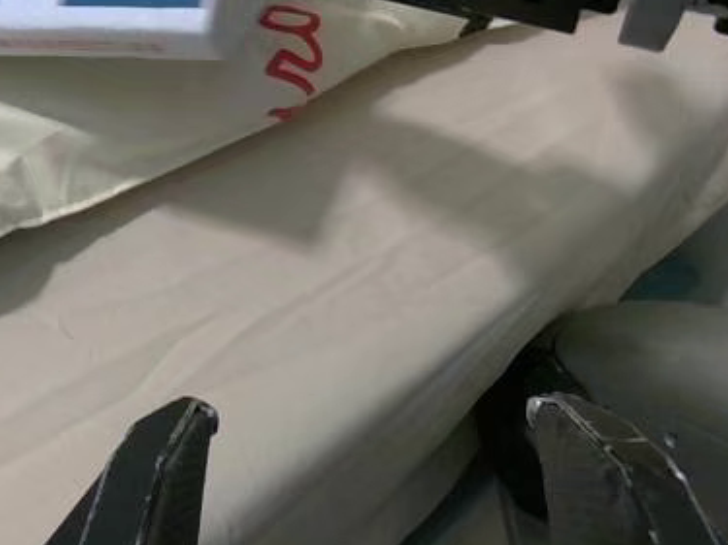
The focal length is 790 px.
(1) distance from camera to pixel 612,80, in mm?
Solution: 364 mm or so.
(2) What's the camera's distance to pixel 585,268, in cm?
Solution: Looks like 34.7 cm.
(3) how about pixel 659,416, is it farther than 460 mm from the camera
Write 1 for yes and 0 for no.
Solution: 0
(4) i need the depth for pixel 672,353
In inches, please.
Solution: Looks like 12.7 in.
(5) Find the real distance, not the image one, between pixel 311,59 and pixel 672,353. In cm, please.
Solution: Estimated: 18.2 cm.
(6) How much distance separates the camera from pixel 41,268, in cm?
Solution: Looks like 23.5 cm.
